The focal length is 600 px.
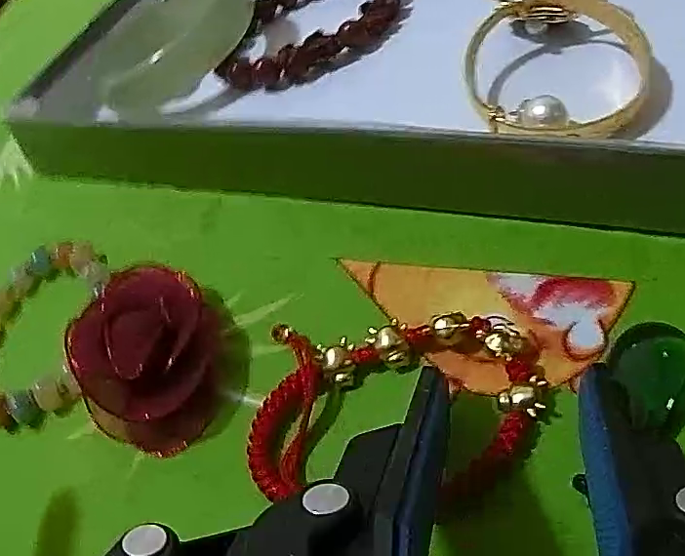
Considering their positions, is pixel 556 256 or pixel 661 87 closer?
pixel 556 256

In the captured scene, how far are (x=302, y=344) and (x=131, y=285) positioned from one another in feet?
0.153

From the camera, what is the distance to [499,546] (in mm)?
110

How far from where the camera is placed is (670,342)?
11.8cm

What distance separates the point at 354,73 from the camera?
0.211 m

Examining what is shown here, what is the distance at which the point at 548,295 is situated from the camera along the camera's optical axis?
138mm

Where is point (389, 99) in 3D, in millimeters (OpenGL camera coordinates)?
(14, 60, -198)

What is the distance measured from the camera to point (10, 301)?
0.629 feet

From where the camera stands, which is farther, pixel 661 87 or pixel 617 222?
pixel 661 87

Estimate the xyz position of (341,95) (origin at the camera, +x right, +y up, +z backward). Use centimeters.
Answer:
(-0.2, 6.3, -20.6)

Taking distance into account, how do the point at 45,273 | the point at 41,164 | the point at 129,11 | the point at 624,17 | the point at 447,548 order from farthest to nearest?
the point at 129,11, the point at 41,164, the point at 45,273, the point at 624,17, the point at 447,548

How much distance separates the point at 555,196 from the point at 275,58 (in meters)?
0.141

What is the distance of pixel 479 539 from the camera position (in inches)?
4.42

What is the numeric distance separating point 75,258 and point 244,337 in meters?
0.075

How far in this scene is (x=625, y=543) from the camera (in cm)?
6.3

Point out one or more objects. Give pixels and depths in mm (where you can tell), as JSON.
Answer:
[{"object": "jade bangle", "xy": [187, 35]}, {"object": "green pendant", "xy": [656, 371], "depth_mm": 116}, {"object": "pastel bead bracelet", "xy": [16, 337]}, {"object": "dark red bead bracelet", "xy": [320, 25]}, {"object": "red rose ornament", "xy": [148, 352], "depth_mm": 138}, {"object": "grey tray", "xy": [417, 171], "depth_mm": 151}]

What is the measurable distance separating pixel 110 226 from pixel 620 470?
18.1 cm

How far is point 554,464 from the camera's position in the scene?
0.116 metres
